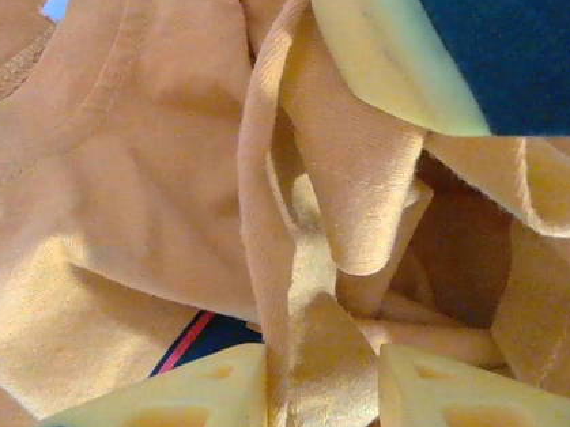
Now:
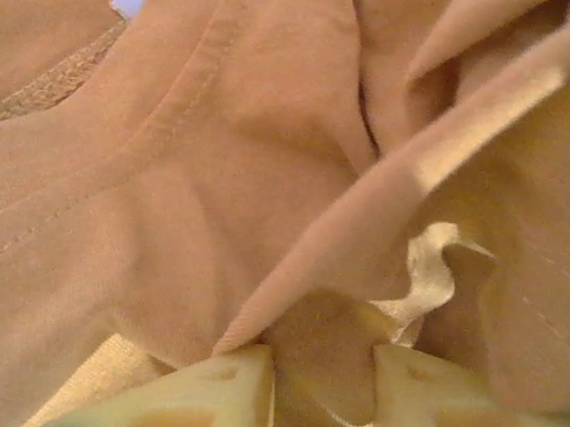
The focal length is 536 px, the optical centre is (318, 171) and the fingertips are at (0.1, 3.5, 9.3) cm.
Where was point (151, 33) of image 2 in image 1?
[77, 31]
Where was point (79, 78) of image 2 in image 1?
[23, 75]
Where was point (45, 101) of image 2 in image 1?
out of view
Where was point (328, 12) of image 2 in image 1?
out of view
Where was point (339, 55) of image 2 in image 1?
[228, 29]
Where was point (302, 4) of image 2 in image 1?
out of view
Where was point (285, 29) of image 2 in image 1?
[182, 14]
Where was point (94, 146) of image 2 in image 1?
[41, 125]
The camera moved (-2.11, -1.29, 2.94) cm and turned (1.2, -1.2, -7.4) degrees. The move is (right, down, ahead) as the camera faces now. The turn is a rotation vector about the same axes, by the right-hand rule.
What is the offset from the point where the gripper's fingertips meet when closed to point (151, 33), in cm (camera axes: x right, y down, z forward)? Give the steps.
In image 1: (77, 31)
Lens distortion: small
Corrected for the turn = (77, 31) rotated by (-1.2, 1.2, 7.4) degrees = (111, 15)
Disparity in x = 111 - 151 = -40 px
Pixels from centre = 111 - 318 = -207 px
Depth = (focal length · move right - pixels from centre · move ahead) / disparity = (536 · (-2.11) - (-207) · 2.94) / (-40) = (-1130.96 - (-608.58)) / (-40) = -522.38 / (-40) = 13.1 cm
Right of the camera = (x - centre x) · depth / focal length = (151 - 318) · 13.1 / 536 = -4.1 cm
Down from the camera = (y - centre y) · depth / focal length = (33 - 171) · 13.1 / 536 = -3.4 cm
Offset = (right, down, depth) - fingertips = (-4.1, -3.4, 13.1) - (0.1, 3.5, 9.3) = (-4.2, -6.9, 3.8) cm
Between the fingers? no
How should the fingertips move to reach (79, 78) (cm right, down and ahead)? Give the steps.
In image 1: (23, 75)
Lens distortion: small
Corrected for the turn = (23, 75) rotated by (-1.2, 1.2, 7.4) degrees = (52, 52)
Disparity in x = 52 - 79 = -27 px
Pixels from centre = 52 - 318 = -266 px
Depth = (focal length · move right - pixels from centre · move ahead) / disparity = (536 · (-2.11) - (-266) · 2.94) / (-27) = (-1130.96 - (-782.04)) / (-27) = -348.92 / (-27) = 12.9 cm
Right of the camera = (x - centre x) · depth / focal length = (79 - 318) · 12.9 / 536 = -5.8 cm
Down from the camera = (y - centre y) · depth / focal length = (78 - 171) · 12.9 / 536 = -2.2 cm
Offset = (right, down, depth) - fingertips = (-5.8, -2.2, 12.9) - (0.1, 3.5, 9.3) = (-5.9, -5.7, 3.6) cm
Between the fingers? no
